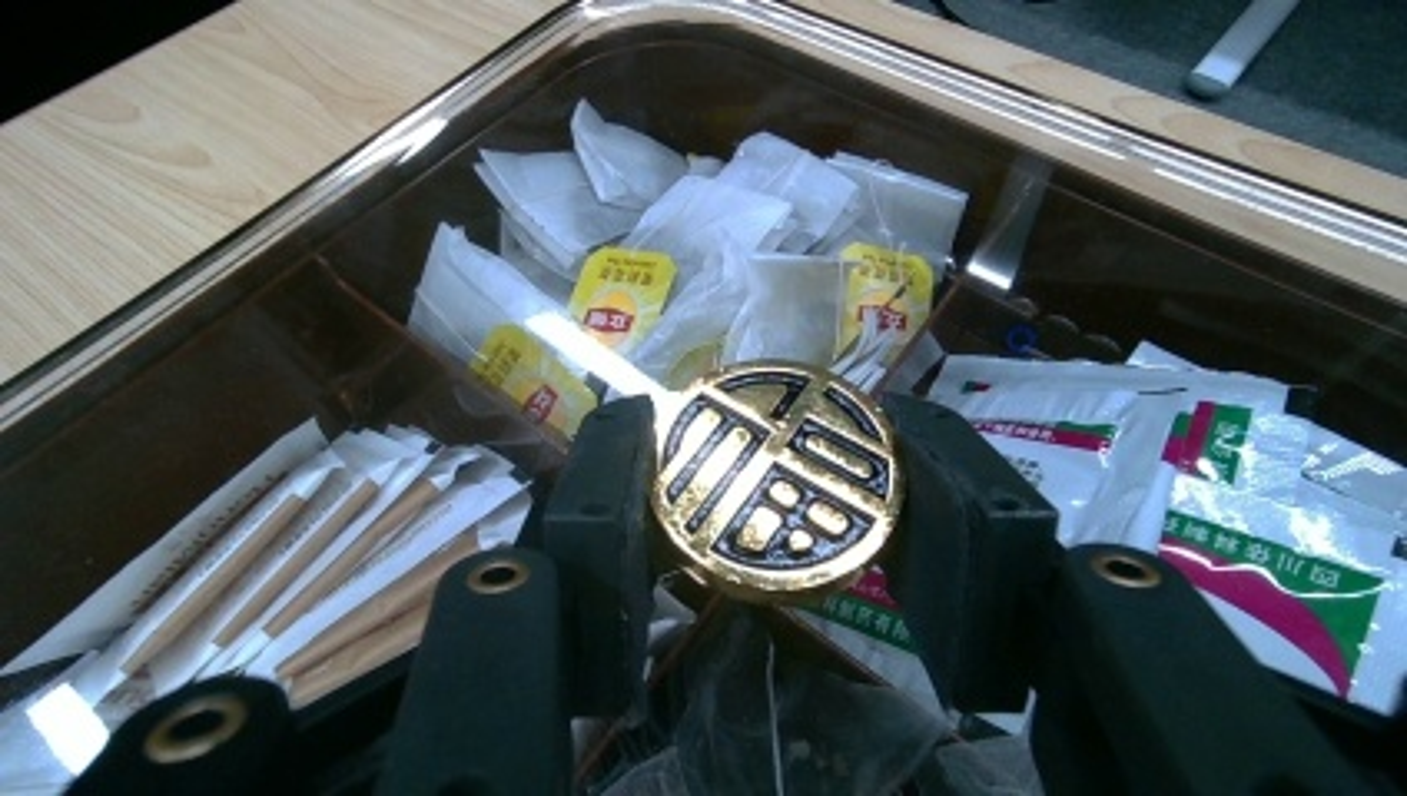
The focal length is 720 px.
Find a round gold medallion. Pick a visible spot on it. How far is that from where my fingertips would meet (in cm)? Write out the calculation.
Where the fingertips would meet: pixel (759, 439), depth ≈ 11.2 cm
Round gold medallion: pixel (774, 479), depth ≈ 9.1 cm
Ahead = object depth − fingertip depth = 9.1 − 11.2 = -2.1 cm
Right of the fingertips ≈ 0.0 cm
Down from the fingertips ≈ 0.4 cm
Distance = √(ahead² + right² + down²) = √((-2.1)² + 0.0² + 0.4²) = 2.1 cm
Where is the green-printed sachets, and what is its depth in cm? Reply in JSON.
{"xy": [1246, 499], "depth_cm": 14.3}
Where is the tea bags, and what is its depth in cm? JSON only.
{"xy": [731, 250], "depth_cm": 17.0}
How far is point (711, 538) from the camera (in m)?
0.086
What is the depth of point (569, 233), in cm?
18.8
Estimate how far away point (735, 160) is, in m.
0.207
